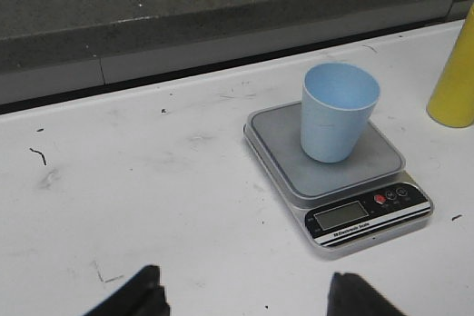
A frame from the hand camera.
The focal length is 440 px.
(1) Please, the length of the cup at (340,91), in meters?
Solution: 0.100 meters.
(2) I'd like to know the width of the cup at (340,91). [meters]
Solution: 0.068 meters.
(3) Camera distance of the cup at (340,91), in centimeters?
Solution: 46.6 centimeters.
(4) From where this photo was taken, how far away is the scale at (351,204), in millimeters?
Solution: 464 millimeters.
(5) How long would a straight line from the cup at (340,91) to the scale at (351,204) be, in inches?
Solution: 4.7 inches.
